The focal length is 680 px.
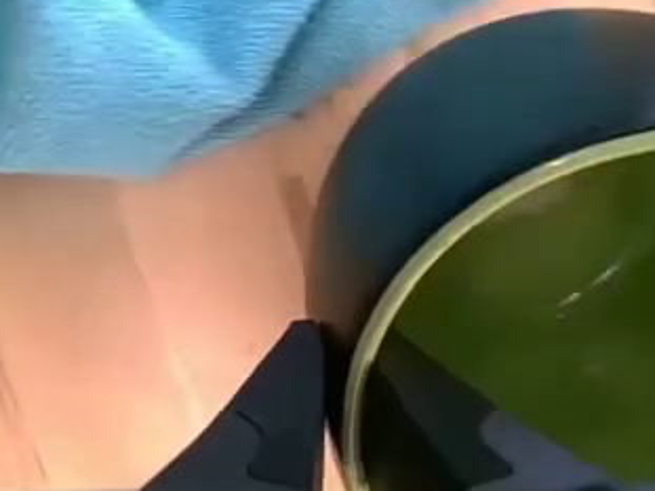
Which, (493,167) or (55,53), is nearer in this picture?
(493,167)

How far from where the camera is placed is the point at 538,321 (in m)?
0.15

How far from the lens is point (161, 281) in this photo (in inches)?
7.74

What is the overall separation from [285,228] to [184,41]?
0.06m

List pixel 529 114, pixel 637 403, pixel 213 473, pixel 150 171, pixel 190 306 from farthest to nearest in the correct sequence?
pixel 190 306 > pixel 150 171 > pixel 637 403 > pixel 529 114 > pixel 213 473

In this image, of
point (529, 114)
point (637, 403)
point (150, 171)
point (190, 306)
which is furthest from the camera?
point (190, 306)

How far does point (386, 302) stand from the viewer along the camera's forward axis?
0.272ft

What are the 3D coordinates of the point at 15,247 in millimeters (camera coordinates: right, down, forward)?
(-89, 1, 190)

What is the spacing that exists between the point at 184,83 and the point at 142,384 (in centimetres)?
9.3

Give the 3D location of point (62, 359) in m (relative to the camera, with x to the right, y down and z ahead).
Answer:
(-0.078, 0.033, 0.197)

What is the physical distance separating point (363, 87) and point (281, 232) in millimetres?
48

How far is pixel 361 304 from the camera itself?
0.288ft

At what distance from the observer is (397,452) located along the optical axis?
7.9 cm

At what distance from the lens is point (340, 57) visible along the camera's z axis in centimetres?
18.0

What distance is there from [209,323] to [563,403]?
10.2 centimetres

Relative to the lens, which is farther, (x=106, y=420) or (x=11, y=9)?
(x=106, y=420)

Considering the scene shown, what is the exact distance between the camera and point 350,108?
0.20m

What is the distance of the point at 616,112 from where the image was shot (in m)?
0.08

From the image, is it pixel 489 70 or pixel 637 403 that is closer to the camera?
pixel 489 70

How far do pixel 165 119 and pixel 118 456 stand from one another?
4.14 inches

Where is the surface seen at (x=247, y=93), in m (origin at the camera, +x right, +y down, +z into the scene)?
(-0.020, -0.038, 0.169)

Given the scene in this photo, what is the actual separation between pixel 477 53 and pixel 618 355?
0.247 ft

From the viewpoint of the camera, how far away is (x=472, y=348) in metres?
0.15
